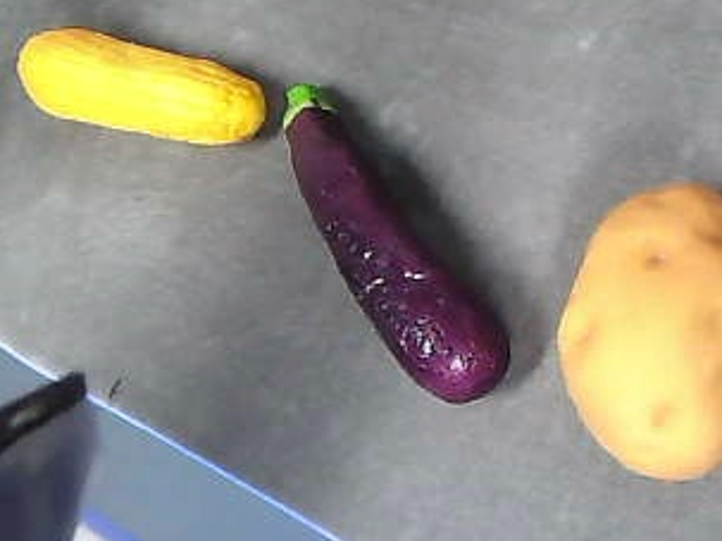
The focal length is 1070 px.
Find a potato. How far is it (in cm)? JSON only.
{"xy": [663, 334], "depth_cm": 31.9}
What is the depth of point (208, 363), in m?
0.45
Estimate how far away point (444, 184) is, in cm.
43.4
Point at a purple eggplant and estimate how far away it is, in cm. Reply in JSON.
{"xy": [442, 334], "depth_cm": 37.4}
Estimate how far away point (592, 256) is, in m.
0.35
